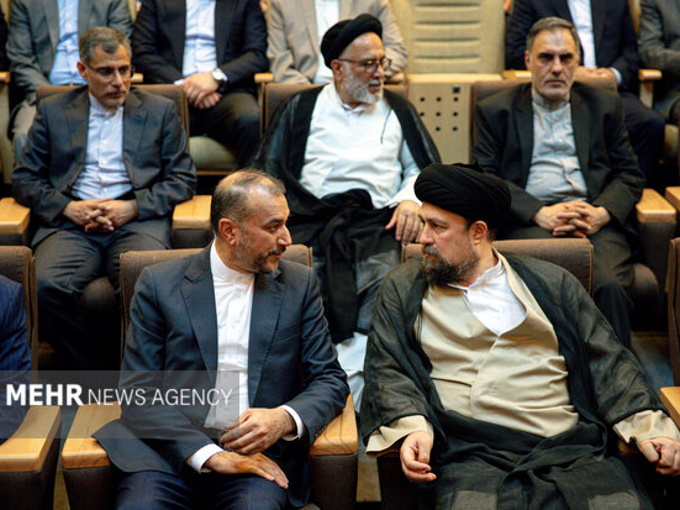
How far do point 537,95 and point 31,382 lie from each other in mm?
2301

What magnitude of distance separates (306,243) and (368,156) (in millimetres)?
464

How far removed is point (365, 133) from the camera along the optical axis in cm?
378

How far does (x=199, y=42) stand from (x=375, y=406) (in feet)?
8.87

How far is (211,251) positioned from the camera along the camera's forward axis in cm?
263

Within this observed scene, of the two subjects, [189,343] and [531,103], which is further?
[531,103]

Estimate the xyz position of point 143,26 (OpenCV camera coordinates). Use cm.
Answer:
(-96, -112, 456)

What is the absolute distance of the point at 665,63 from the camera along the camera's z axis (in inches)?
181

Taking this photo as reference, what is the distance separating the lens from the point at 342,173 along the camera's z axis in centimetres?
372

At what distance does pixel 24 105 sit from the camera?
4.35m

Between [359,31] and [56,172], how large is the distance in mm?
1345

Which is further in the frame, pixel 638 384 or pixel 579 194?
pixel 579 194

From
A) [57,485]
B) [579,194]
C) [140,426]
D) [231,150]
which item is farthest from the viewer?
[231,150]

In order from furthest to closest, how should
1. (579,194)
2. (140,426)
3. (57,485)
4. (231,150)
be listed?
(231,150) → (579,194) → (57,485) → (140,426)

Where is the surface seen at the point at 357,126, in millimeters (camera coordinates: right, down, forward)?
(70, -521, 3779)

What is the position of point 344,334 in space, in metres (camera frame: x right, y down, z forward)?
(0.02, 0.28, 3.27)

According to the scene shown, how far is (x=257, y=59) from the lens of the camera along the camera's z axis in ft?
14.9

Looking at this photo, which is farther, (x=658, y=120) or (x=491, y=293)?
(x=658, y=120)

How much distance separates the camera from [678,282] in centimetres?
286

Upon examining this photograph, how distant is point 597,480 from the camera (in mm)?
2364

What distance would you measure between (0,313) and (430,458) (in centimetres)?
121

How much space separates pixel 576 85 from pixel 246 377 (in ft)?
6.90

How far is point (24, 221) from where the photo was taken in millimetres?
3499
